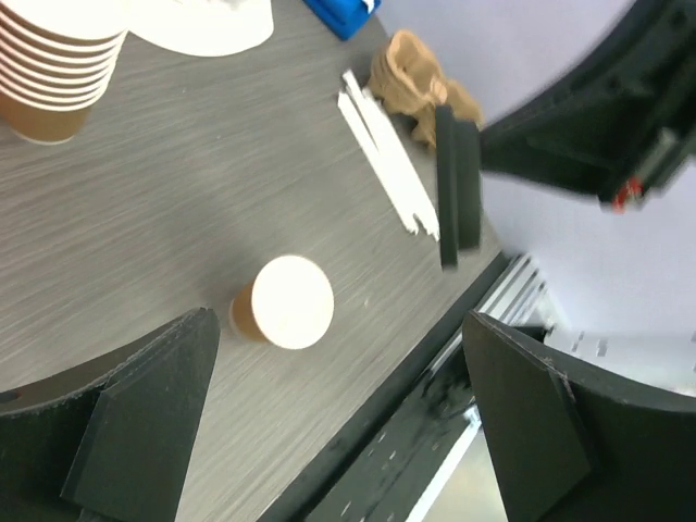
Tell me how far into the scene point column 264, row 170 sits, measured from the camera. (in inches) About 21.1 in
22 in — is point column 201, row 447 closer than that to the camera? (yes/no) Yes
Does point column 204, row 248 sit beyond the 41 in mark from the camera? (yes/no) No
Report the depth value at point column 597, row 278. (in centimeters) About 78.9 cm
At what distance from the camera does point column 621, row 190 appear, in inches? About 9.0 in
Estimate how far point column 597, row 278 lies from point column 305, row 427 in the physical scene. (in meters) About 0.617 m
